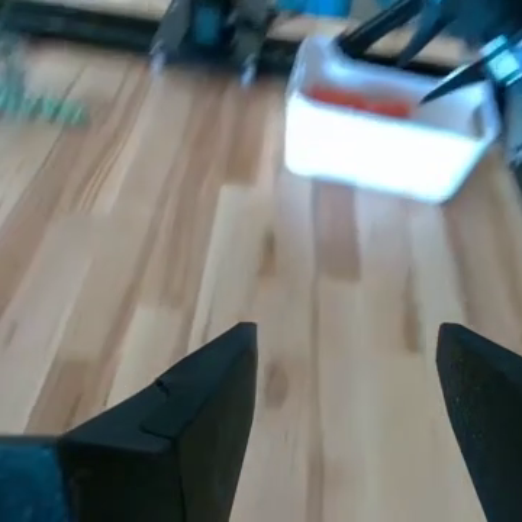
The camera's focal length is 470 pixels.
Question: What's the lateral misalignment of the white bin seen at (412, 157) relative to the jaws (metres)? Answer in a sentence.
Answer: The lateral offset of the white bin seen at (412, 157) from the gripper fingertips is 0.082 metres right.

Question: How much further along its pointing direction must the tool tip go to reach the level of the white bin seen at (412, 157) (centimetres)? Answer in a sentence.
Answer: The gripper's remaining advance to be level with the white bin seen at (412, 157) is 35.3 centimetres.

